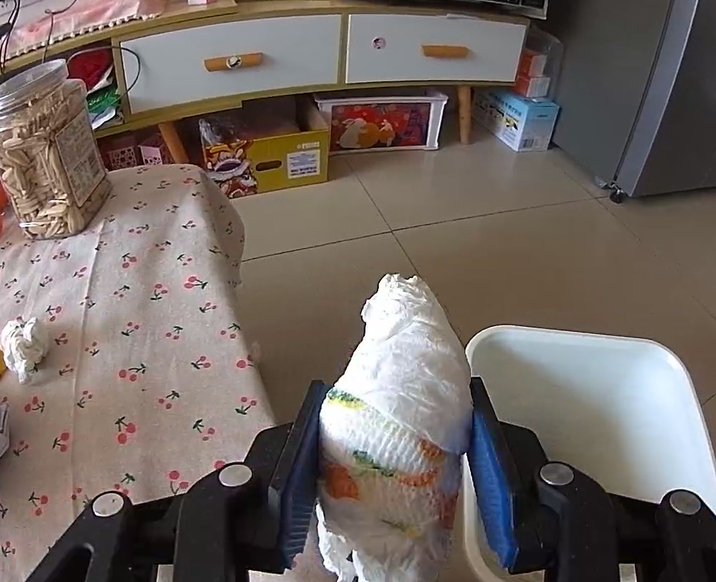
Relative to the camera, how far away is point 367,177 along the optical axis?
101.3cm

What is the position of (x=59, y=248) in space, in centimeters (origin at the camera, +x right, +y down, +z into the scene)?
(-27.5, -3.7, 32.9)

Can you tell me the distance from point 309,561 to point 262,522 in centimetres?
14.3

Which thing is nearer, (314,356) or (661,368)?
(661,368)

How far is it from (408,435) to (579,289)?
31.66 inches

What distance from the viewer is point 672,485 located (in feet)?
0.954

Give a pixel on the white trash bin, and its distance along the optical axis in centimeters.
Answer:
(681, 377), 31.3 centimeters

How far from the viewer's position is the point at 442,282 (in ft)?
2.542

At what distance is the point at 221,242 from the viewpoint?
0.366 metres

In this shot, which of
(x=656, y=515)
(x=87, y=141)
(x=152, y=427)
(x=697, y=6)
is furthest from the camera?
(x=697, y=6)

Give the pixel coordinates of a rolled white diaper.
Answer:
[398, 427]

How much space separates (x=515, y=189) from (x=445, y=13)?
1.530 feet

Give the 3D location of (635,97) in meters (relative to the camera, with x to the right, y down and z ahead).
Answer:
(0.672, -0.480, 0.837)

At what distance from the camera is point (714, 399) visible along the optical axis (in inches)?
22.82

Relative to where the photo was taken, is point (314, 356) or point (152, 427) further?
point (314, 356)

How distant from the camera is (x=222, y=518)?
0.065m

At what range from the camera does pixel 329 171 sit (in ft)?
3.356

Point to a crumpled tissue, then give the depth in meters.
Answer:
(25, 346), 0.229 meters

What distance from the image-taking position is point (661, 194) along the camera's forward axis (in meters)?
1.068

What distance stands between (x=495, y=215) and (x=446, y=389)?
2.952 ft

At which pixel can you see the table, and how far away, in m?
(144, 314), 0.285 m
